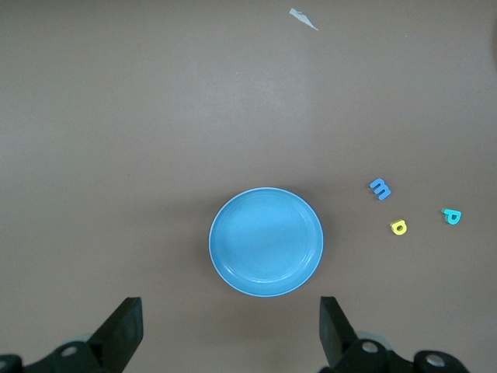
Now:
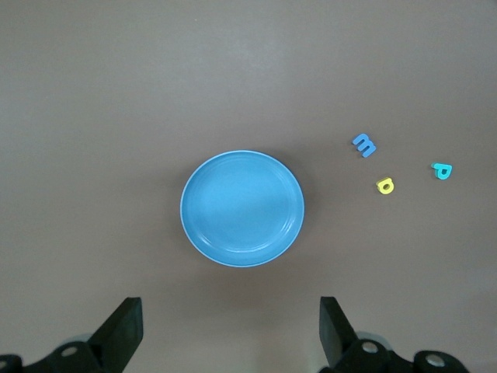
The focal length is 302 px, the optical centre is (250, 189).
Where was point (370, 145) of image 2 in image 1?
[385, 189]
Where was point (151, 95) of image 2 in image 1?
[192, 134]
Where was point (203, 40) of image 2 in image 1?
[241, 90]
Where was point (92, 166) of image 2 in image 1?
[131, 194]
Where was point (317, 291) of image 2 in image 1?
hidden
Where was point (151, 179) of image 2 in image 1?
[183, 209]
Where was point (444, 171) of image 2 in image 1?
[454, 216]
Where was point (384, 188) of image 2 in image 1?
[398, 229]
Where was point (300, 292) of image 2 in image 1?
[315, 325]
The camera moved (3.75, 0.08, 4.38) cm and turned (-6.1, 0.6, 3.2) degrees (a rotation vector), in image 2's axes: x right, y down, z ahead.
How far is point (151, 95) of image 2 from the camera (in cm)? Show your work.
Same point in image 1: (192, 134)
Lens distortion: small
Without the rotation = (192, 134) rotated by (6.1, -0.6, -3.2) degrees = (183, 103)
Parallax in x = 183 − 151 = 32 px
Pixels from centre = 183 − 250 = -67 px
Depth = (focal length × move right − pixels from centre × move ahead) ÷ parallax = (302 × 3.75 − (-67) × 4.38) ÷ 32 = (1132.5 − (-293.46)) ÷ 32 = 1425.96 ÷ 32 = 44.6 cm
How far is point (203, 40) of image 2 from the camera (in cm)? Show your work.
Same point in image 1: (241, 90)
Lens distortion: small
Without the rotation = (241, 90) rotated by (6.1, -0.6, -3.2) degrees = (231, 54)
Parallax in x = 231 − 203 = 28 px
Pixels from centre = 231 − 250 = -19 px
Depth = (focal length × move right − pixels from centre × move ahead) ÷ parallax = (302 × 3.75 − (-19) × 4.38) ÷ 28 = (1132.5 − (-83.22)) ÷ 28 = 1215.72 ÷ 28 = 43.4 cm
